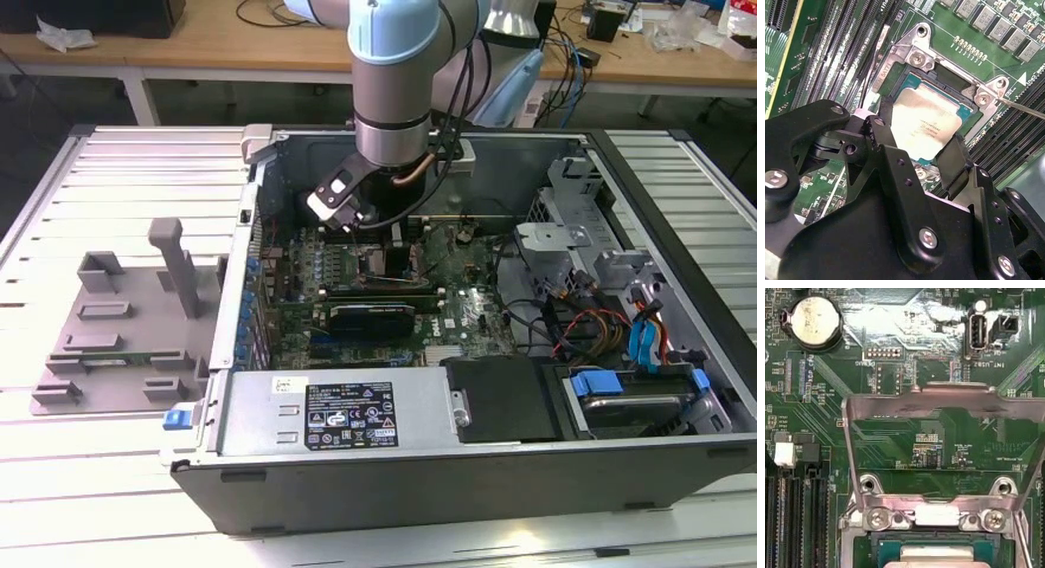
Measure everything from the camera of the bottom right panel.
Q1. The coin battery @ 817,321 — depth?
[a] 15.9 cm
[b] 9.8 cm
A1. a

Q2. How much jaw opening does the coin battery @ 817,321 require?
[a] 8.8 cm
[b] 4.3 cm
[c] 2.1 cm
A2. c

